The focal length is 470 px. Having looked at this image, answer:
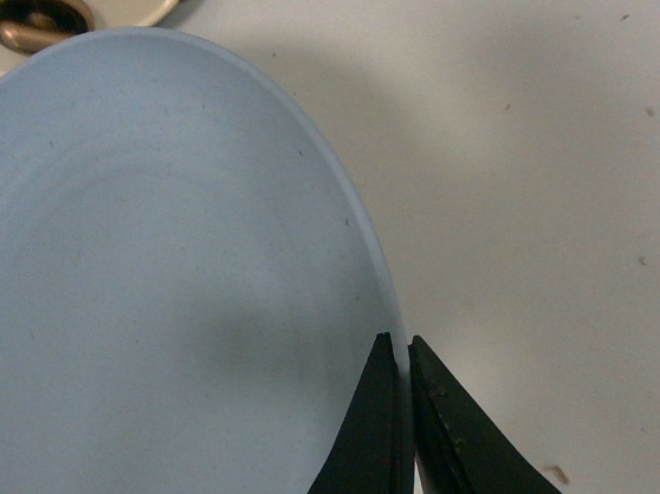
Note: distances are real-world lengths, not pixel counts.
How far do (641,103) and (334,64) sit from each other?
5.13 inches

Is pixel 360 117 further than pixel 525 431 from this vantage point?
Yes

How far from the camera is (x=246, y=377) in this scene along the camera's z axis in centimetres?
13.2

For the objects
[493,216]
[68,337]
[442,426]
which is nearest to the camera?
[442,426]

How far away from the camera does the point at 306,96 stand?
0.21m

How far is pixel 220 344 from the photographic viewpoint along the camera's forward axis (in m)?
0.14

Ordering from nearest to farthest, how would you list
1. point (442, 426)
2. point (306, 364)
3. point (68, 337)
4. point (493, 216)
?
point (442, 426)
point (306, 364)
point (68, 337)
point (493, 216)

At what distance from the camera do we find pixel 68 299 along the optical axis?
6.52 inches

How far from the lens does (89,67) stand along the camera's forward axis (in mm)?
152

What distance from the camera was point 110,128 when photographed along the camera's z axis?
16.1 cm

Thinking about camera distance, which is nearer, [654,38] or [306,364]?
[306,364]

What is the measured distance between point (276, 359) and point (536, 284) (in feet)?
0.35

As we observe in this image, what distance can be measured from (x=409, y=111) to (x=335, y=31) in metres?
0.06

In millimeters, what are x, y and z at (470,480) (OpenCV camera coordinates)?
(19, 32, 65)

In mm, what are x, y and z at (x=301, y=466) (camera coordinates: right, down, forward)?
(-7, 57, 123)

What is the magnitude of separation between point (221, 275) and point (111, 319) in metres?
0.04

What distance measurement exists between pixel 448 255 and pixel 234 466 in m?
0.11

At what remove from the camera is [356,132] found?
0.20 metres

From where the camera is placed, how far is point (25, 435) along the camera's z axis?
0.539 feet

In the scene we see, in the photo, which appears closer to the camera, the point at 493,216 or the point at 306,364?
the point at 306,364

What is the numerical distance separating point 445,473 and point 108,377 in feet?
0.39

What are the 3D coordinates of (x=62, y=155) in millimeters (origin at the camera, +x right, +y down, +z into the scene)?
(-97, -33, 171)

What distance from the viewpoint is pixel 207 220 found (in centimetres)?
14.5
